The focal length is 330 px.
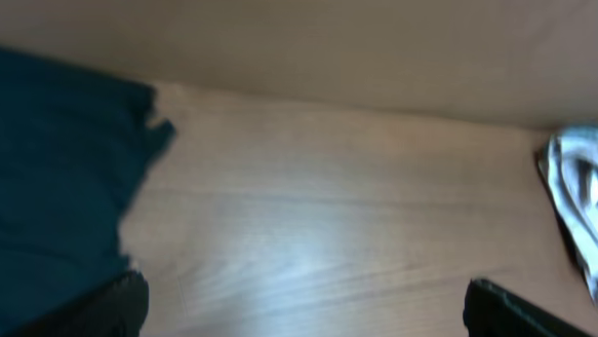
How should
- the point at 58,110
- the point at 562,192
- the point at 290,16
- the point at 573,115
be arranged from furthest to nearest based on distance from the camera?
the point at 573,115 > the point at 562,192 > the point at 58,110 > the point at 290,16

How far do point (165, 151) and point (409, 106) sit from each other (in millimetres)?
389

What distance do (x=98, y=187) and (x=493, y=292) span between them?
1.374 ft

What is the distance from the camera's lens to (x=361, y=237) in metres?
0.468

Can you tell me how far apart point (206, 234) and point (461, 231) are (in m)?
0.379

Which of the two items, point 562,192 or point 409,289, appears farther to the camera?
point 562,192

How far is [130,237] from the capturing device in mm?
403

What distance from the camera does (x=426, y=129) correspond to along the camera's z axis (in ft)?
1.861

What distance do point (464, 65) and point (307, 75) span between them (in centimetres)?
21.6

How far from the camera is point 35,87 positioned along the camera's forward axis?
15.97 inches

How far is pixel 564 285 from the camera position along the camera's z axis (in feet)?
1.686

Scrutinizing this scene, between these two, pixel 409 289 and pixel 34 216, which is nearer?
pixel 34 216

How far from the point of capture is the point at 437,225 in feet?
1.649

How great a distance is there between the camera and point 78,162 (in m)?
0.393

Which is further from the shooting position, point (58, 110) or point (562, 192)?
point (562, 192)

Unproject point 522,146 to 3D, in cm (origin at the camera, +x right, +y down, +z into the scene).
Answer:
(41.8, -4.1, 60.5)

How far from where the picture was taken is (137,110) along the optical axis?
0.434m

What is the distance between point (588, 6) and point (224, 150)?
1.517ft

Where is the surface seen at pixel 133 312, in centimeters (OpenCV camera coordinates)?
(-4.4, 3.9, 8.9)

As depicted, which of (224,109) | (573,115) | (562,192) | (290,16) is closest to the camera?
(290,16)

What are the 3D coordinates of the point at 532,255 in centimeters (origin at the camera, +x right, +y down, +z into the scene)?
(37.9, 14.0, 52.2)

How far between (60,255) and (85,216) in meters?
0.046

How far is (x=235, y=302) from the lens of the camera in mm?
402
